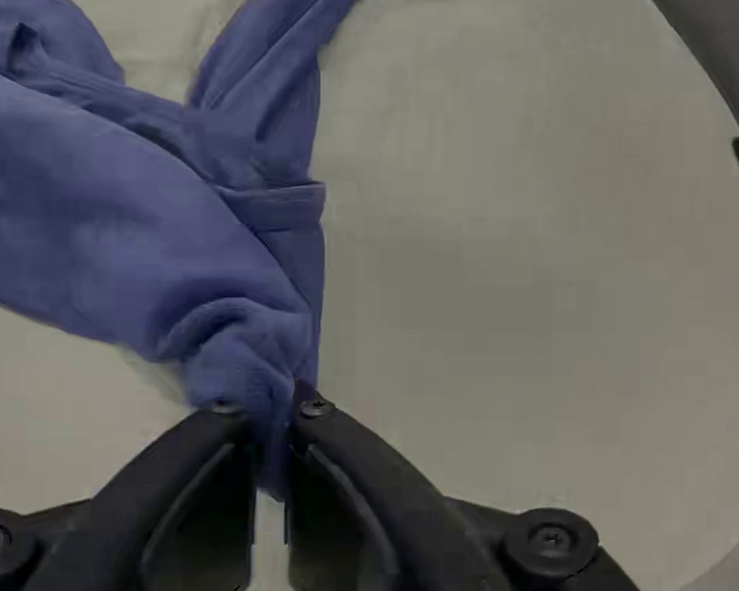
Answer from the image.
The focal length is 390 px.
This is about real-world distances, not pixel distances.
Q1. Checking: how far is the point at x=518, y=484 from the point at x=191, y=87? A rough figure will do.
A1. 9 inches

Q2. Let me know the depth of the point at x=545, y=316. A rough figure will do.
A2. 7 inches

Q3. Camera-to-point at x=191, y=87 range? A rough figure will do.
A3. 6 inches

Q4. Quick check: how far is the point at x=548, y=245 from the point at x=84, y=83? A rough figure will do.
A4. 10 inches

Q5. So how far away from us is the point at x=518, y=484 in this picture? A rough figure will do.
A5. 6 inches

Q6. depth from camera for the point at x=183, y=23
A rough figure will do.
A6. 7 inches

